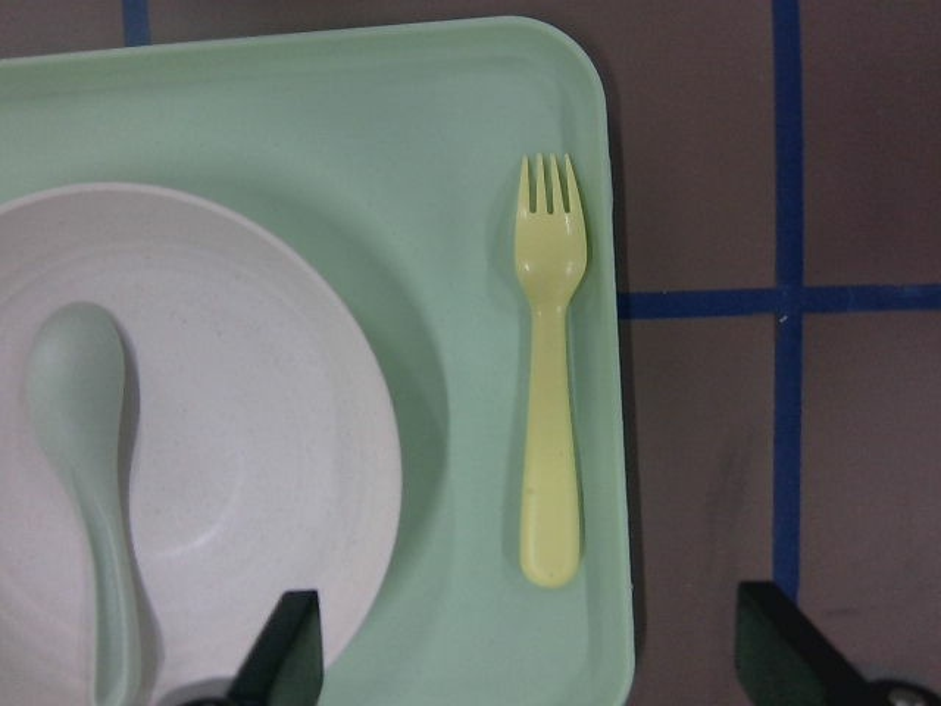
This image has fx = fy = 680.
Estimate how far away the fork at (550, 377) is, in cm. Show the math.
Physical size ≈ 15.5 cm
Endpoints: (550, 158), (550, 587)
Size in the image = 587 − 158 = 429 px
Depth = focal length × physical size / size in the image = 680 × 15.5 / 429 = 24.6 cm
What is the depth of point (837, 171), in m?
0.246
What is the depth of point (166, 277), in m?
0.251
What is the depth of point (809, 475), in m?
0.252
